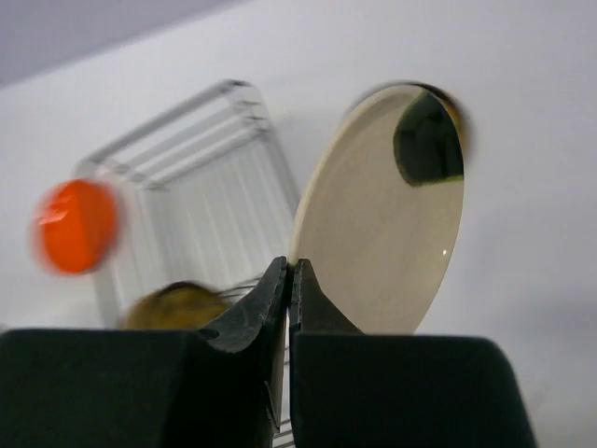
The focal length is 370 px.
[request] At what distance from the camera does the cream plate @ (x=392, y=216) appear?
[reply] 20.3 cm.
[request] Depth reading at the spot at (x=411, y=301)?
[reply] 22.3 cm.
[request] Depth to the spot at (x=450, y=87), please.
[reply] 46.9 cm.
[request] how far away is the cream plate @ (x=392, y=216) from the spot at (x=381, y=277)
[reply] 3.5 cm.
